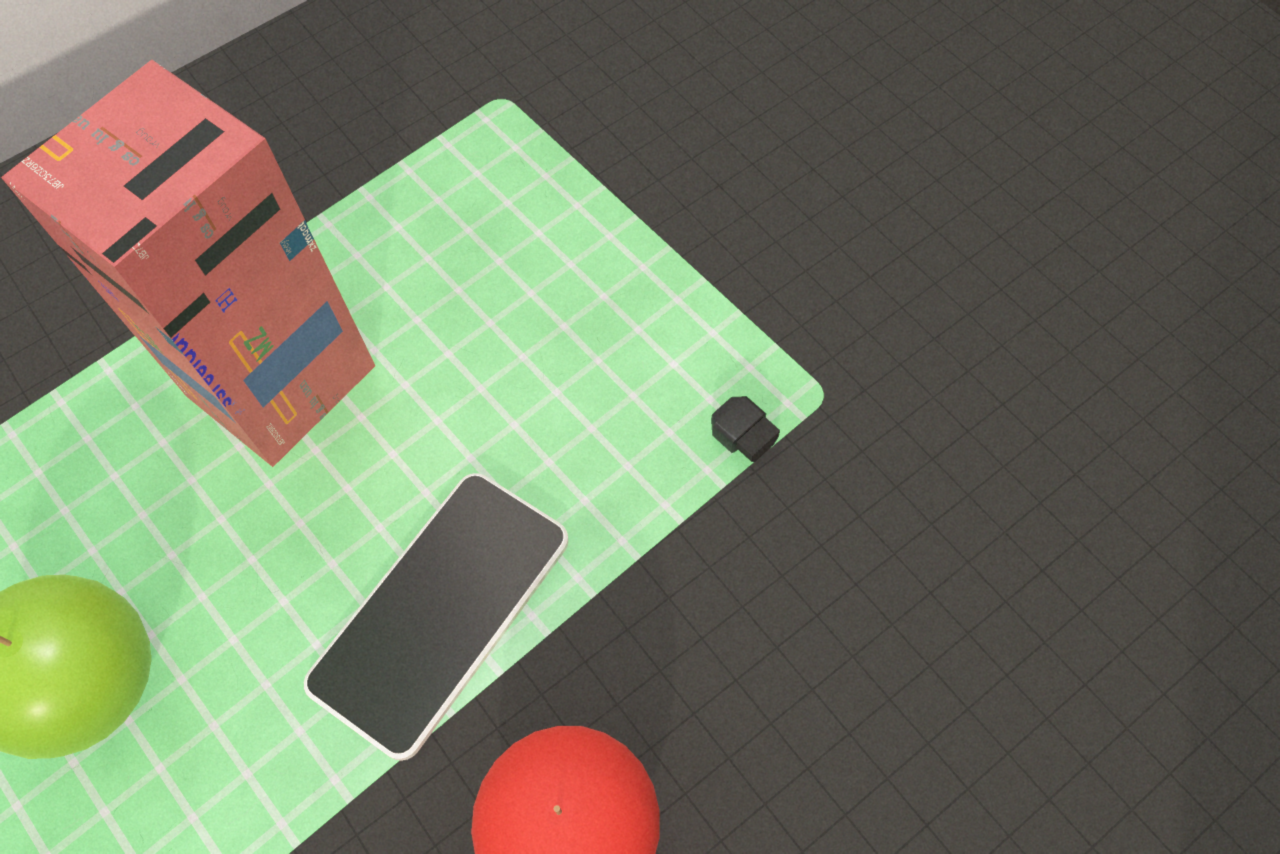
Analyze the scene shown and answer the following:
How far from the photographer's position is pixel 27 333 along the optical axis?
2.115 feet

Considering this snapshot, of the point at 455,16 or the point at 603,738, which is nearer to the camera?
the point at 603,738

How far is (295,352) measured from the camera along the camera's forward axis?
1.833ft

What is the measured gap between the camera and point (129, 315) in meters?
0.514

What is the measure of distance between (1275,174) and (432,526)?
54.4 centimetres

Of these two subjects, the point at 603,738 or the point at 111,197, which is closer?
the point at 111,197

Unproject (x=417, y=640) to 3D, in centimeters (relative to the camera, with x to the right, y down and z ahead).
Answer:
(-11.1, 10.6, 55.1)

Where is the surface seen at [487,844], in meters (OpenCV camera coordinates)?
(-0.063, 0.172, 0.458)

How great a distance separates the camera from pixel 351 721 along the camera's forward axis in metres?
0.534

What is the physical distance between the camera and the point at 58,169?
45.0 centimetres

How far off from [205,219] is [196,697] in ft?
0.795

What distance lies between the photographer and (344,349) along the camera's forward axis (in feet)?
1.946

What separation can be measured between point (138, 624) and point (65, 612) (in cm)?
3.7

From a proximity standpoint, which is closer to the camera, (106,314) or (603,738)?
(603,738)

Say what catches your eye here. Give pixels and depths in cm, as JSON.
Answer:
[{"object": "plug", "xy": [743, 428], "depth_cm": 58.9}]

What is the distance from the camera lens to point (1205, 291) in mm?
639

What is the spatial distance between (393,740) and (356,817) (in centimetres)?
3.9

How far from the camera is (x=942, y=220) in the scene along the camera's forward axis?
0.665 meters
